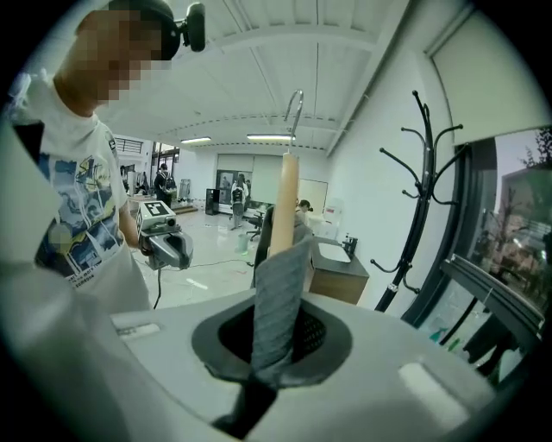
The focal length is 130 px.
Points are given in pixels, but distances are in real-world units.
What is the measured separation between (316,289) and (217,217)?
4632mm

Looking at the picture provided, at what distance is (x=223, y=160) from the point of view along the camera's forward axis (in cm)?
472.4

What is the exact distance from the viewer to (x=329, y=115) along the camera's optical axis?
2.063m

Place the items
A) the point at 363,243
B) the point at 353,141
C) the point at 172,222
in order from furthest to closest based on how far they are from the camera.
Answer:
1. the point at 353,141
2. the point at 363,243
3. the point at 172,222

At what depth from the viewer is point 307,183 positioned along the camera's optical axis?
4.073 meters

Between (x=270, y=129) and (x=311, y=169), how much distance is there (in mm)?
1909

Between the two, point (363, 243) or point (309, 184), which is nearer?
point (363, 243)

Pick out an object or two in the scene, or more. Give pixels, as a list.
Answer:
- hanger (285, 204)

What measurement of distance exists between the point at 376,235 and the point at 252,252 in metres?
2.168

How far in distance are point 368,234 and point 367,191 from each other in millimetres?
493

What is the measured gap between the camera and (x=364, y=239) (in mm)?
1130

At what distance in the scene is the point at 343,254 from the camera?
1212 mm

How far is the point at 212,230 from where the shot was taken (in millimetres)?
3310

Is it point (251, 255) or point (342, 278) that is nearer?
point (342, 278)

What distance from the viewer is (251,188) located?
4.840 m

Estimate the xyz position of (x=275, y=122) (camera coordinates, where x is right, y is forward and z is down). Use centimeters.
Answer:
(-2.9, 254.4, -223.9)

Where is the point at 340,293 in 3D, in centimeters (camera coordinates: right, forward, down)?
(52.1, 92.9, 59.3)

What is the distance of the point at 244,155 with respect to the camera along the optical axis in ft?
15.130
